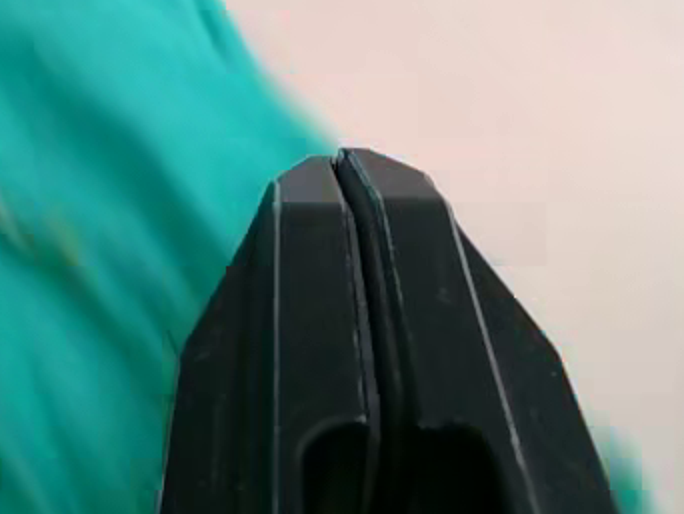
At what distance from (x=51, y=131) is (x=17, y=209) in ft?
0.070

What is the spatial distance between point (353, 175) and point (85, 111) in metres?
0.102

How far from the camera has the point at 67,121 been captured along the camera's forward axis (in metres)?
0.164

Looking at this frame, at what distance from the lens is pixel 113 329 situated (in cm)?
13.7

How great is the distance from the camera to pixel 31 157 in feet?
0.518

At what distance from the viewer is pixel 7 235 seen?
0.481 ft

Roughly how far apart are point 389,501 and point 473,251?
0.023 metres

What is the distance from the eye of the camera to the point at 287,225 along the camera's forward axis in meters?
0.072

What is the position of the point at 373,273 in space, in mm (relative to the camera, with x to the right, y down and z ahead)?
(3, 1, 69)

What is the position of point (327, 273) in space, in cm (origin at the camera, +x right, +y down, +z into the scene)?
(-0.1, 0.1, 6.8)

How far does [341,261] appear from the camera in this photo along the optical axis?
6.9 cm

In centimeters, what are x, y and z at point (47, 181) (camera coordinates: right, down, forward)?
(-5.9, -1.5, 15.4)

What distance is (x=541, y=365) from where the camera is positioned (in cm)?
6.6

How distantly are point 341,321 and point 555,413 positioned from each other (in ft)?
0.058

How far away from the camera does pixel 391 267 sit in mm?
69

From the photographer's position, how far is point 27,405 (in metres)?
0.129
